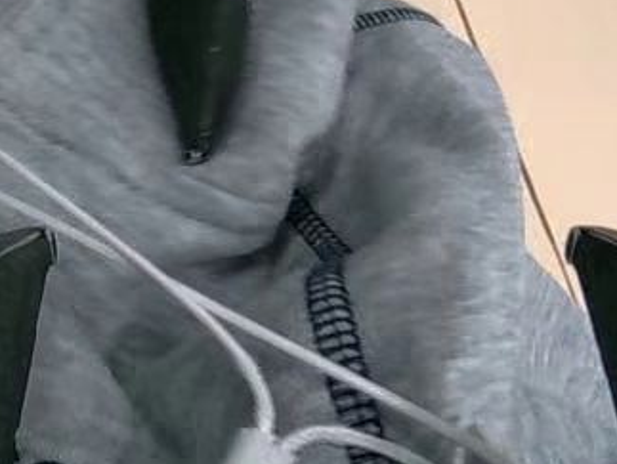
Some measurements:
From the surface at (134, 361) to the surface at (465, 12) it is 23 cm.
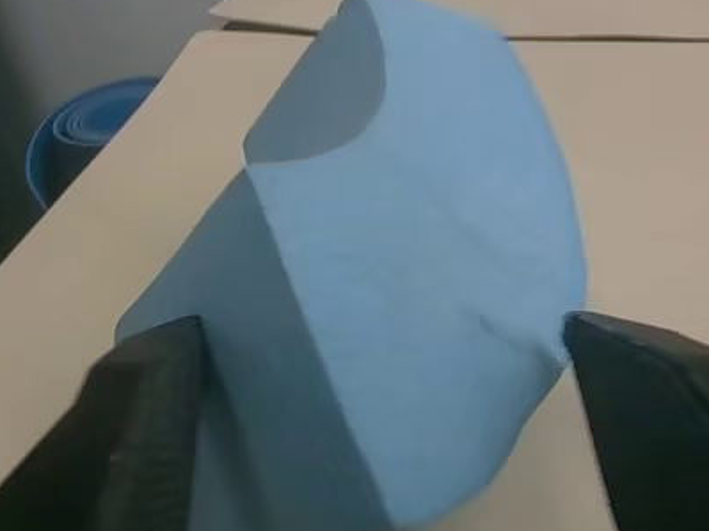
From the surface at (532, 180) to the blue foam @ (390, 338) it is 5 cm.
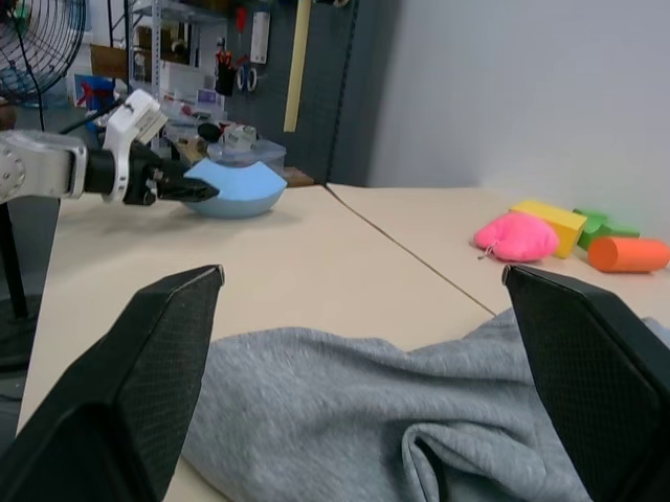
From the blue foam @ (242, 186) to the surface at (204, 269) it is 46 cm.
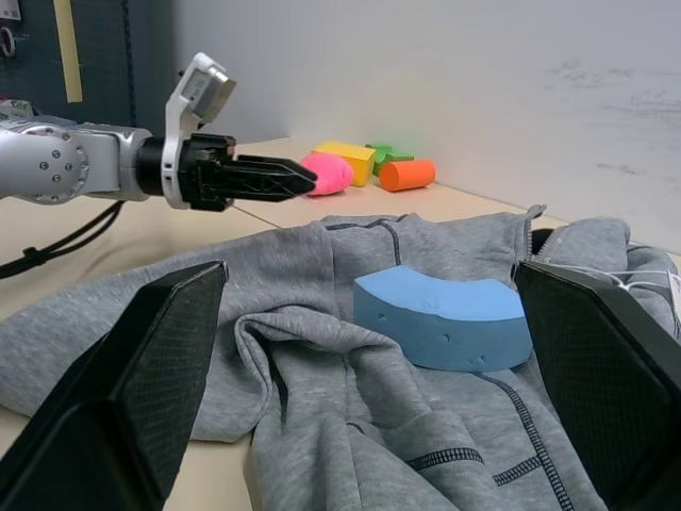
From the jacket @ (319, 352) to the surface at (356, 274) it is 11 cm.
